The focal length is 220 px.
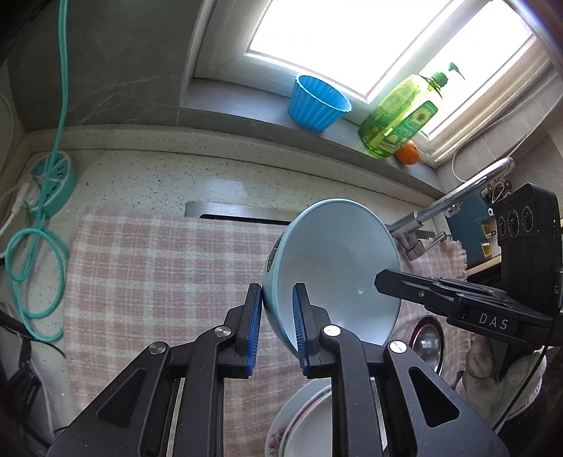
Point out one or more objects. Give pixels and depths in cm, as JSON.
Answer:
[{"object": "speckled counter", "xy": [148, 183], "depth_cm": 28.2}, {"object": "pale blue bowl", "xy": [338, 267], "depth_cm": 15.8}, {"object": "blue ribbed cup", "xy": [317, 102], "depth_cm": 28.8}, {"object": "green soap bottle", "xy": [398, 120], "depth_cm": 32.8}, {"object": "orange", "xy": [408, 153], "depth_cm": 43.5}]

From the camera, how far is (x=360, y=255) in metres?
0.16

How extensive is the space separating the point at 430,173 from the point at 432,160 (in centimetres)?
7.0

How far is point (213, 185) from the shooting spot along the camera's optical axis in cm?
32.7

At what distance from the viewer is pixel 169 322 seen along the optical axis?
0.20 meters

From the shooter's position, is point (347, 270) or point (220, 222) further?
point (220, 222)

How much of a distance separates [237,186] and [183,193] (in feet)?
0.29

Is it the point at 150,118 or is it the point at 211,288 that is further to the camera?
the point at 150,118

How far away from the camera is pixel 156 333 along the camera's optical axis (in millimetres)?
188

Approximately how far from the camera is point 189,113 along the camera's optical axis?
270mm

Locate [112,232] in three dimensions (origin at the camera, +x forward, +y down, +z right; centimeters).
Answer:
(20.7, -0.2, -20.0)

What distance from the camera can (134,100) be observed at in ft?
0.72

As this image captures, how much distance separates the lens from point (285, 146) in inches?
14.18

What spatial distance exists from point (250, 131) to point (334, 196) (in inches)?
8.48

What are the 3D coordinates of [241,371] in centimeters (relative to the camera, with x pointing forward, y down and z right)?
(6.5, 4.9, -1.3)

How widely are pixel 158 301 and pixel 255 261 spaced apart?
12.9 cm

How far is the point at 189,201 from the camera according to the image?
298 mm
